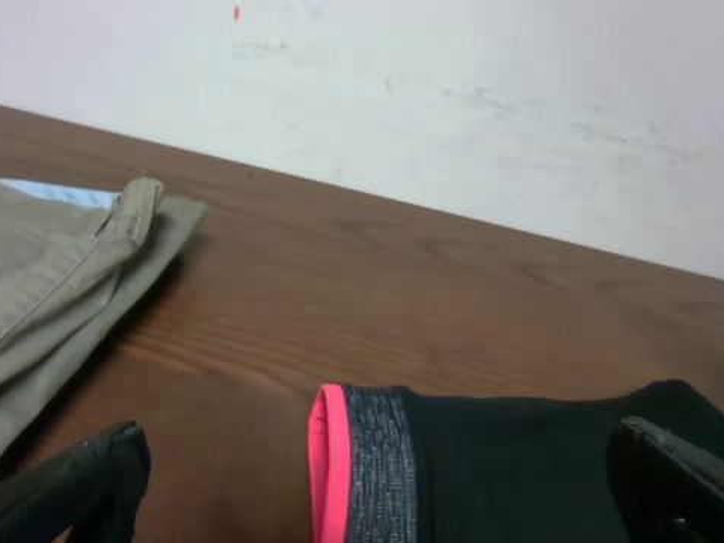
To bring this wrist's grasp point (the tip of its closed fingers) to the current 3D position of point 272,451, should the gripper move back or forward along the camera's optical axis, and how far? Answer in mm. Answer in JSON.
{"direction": "forward", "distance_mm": 188}

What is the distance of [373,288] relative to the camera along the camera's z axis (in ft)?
1.457

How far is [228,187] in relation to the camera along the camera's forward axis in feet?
1.813

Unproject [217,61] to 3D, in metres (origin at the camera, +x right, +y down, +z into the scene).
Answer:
(-0.163, -0.239, 0.561)

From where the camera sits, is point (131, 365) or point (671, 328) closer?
point (131, 365)

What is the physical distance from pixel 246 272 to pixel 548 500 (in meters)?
0.287

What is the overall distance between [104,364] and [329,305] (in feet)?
0.554

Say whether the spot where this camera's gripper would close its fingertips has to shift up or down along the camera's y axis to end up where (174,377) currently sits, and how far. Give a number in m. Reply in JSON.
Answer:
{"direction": "down", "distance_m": 0.033}

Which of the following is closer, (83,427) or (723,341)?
(83,427)

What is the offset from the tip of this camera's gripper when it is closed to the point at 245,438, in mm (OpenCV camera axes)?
(-71, 63, 192)

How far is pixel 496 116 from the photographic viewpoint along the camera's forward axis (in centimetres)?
55.2

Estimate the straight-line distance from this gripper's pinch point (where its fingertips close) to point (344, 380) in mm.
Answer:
250

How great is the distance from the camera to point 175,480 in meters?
0.257

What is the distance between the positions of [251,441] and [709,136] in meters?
0.578

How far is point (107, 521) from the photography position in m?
0.083

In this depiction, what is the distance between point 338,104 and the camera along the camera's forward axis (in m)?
0.568

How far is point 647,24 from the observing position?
0.489 meters

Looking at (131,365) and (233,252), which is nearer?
(131,365)

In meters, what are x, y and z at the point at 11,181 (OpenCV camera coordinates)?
(-0.301, -0.077, 0.429)

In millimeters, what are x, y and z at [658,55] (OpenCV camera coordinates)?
(313, -229, 501)

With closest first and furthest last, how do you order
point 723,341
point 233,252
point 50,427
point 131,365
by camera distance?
point 50,427 < point 131,365 < point 233,252 < point 723,341

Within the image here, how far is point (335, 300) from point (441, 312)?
3.72 inches

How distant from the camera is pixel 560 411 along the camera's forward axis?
13.51 inches

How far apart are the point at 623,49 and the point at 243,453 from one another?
530 millimetres

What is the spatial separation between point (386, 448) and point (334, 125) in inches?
16.94

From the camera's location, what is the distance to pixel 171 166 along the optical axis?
0.570 meters

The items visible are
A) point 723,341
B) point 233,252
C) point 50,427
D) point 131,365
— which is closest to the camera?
point 50,427
